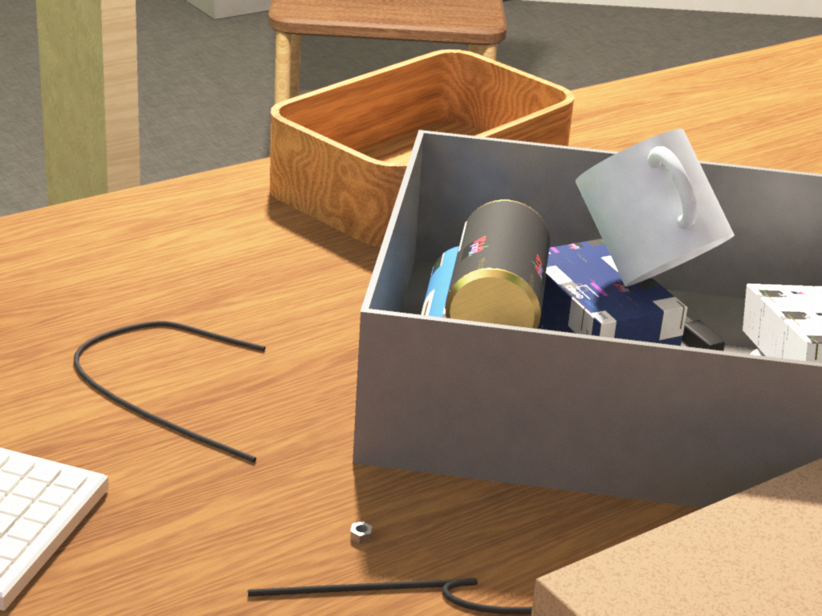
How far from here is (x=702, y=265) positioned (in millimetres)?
1304

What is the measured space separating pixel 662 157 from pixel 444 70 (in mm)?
515

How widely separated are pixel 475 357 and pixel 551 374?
0.050 metres

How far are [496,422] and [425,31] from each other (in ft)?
6.325

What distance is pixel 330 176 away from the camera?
1.366m

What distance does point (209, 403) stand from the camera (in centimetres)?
113.5

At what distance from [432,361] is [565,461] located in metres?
0.115

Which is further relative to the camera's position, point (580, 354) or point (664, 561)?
point (580, 354)

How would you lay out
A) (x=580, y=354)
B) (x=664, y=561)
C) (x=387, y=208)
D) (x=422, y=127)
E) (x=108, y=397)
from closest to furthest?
(x=664, y=561)
(x=580, y=354)
(x=108, y=397)
(x=387, y=208)
(x=422, y=127)

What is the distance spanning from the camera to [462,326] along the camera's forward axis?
1.019m

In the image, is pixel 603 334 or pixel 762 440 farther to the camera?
pixel 603 334

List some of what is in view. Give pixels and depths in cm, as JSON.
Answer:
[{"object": "nut", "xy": [361, 532], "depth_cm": 100.6}, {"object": "mug", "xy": [653, 206], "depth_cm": 111.6}]

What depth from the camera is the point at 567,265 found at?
1202mm

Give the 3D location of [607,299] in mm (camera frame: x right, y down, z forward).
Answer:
(144, -6, 1160)

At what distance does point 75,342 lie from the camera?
1.196m

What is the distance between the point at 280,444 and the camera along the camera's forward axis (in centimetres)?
109.6

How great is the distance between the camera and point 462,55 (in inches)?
61.46

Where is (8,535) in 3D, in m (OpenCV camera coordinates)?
(-0.246, 0.139, 0.968)
